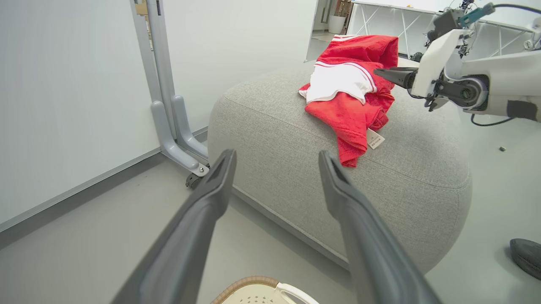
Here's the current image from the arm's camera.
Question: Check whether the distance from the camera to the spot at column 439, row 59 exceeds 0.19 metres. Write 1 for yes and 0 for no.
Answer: 1

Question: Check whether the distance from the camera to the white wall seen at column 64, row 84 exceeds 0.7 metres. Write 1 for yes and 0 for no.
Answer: 0

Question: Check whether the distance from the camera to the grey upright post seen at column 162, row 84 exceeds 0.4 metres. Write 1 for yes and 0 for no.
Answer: 1

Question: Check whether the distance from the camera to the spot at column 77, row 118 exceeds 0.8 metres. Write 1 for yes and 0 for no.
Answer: 0

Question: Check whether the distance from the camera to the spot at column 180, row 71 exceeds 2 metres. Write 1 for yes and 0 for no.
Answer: 0

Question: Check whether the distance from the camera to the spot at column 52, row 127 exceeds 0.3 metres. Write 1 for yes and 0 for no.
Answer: 1

